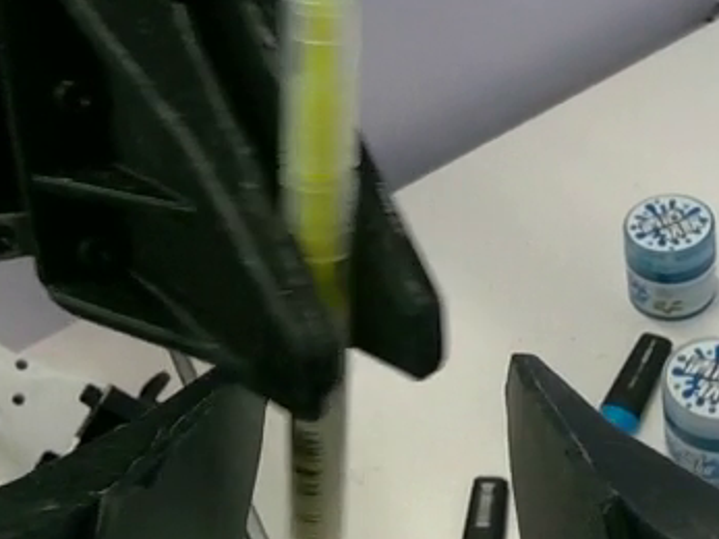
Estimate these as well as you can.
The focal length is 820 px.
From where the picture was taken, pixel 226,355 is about 0.130 meters away.
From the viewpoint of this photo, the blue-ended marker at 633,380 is 0.549 meters away.
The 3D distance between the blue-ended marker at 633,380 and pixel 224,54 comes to 0.476 meters.
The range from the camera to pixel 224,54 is 0.138 meters.
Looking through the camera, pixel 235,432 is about 0.124 meters away.
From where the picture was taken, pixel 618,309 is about 0.613 meters away.
